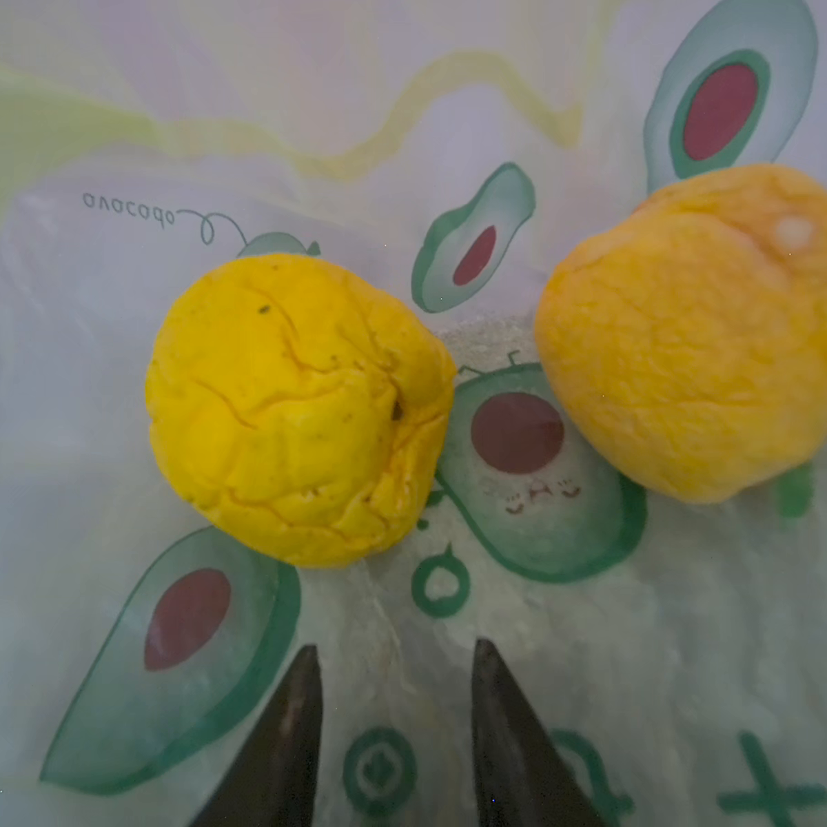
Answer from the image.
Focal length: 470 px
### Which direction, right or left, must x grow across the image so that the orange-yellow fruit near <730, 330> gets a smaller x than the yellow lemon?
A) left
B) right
A

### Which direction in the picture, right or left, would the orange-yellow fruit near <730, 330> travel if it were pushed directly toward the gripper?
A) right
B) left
B

